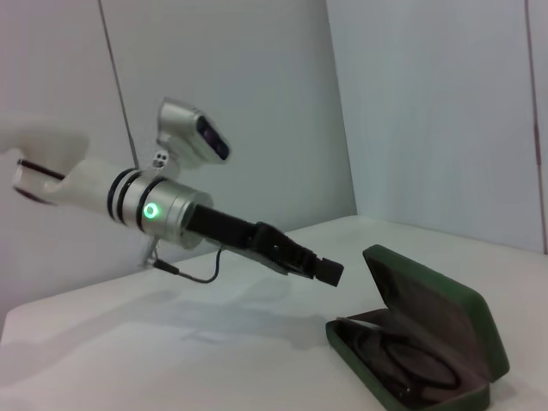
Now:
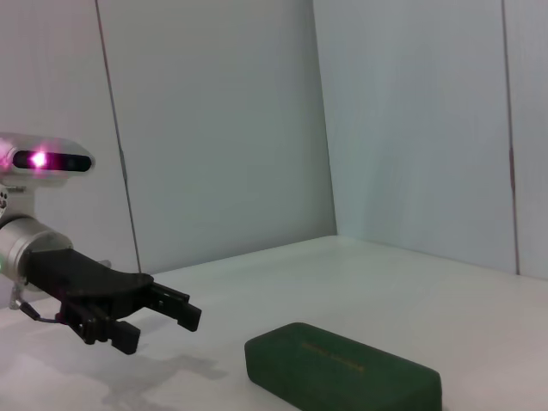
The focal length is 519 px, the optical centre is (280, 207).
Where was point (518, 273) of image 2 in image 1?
[545, 253]
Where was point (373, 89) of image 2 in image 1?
[389, 64]
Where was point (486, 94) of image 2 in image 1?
[507, 65]
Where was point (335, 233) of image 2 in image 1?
[356, 213]
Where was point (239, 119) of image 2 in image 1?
[251, 102]
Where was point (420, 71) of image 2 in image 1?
[437, 43]
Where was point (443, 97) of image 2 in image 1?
[462, 70]
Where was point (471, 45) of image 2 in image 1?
[490, 13]
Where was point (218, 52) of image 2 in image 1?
[226, 34]
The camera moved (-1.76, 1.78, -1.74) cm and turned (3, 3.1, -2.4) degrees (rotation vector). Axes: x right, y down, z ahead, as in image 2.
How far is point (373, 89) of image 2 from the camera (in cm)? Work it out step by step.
Match in image 1: (389, 64)
Lens distortion: small
With the camera's turn undone = (389, 64) rotated by (-3, -3.1, 2.4) degrees = (364, 98)
Shift in x = 364 - 373 = -9 px, too small to triangulate
Depth ≈ 80.1 cm
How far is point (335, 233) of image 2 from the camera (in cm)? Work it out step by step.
Match in image 1: (356, 213)
Lens distortion: small
With the camera's turn undone = (356, 213) rotated by (-3, -3.1, 2.4) degrees = (327, 243)
Shift in y = 243 - 233 = 10 px
Pixels from centre = 243 - 207 = 36 px
Depth = (focal length · move down - pixels from centre · move ahead) / shift = (519 · 1.78 - 36 · (-1.74)) / 10 = (923.82 - (-62.64)) / 10 = 986.46 / 10 = 98.6 cm
